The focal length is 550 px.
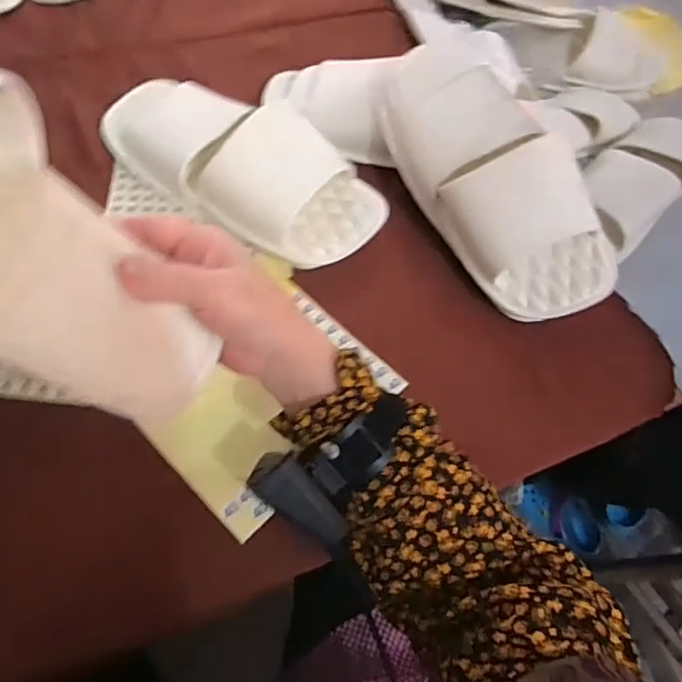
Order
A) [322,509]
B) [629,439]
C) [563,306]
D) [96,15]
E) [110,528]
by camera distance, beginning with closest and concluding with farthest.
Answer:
[322,509]
[563,306]
[110,528]
[96,15]
[629,439]

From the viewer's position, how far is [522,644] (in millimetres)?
299

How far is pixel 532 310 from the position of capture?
0.458 meters

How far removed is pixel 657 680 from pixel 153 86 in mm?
1311

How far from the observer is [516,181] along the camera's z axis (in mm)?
441

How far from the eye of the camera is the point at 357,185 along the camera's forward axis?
497 mm

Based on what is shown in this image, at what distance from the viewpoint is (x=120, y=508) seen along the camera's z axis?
24.16 inches

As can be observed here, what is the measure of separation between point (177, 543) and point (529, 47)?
79.2cm

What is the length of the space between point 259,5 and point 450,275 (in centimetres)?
47.3

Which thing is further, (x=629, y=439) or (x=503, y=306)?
(x=629, y=439)

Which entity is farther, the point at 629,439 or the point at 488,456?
the point at 629,439

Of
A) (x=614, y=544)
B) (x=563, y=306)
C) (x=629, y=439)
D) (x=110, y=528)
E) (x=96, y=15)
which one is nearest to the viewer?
(x=563, y=306)

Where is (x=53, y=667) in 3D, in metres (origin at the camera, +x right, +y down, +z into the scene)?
(-0.292, 0.332, 0.556)

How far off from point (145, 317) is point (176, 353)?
27 mm

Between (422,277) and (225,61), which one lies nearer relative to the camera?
(422,277)

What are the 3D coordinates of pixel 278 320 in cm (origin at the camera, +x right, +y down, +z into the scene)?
(-3.6, -1.2, 31.7)

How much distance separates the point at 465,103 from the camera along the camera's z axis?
1.569 feet

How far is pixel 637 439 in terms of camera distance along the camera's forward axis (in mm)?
934

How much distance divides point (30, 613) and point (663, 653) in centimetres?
108.6

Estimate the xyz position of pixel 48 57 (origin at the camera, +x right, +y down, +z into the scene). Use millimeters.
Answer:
(-325, -316, 609)

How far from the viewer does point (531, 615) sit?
0.302 metres

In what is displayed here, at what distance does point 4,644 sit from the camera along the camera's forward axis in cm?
53.1

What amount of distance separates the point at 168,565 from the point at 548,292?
0.514 m
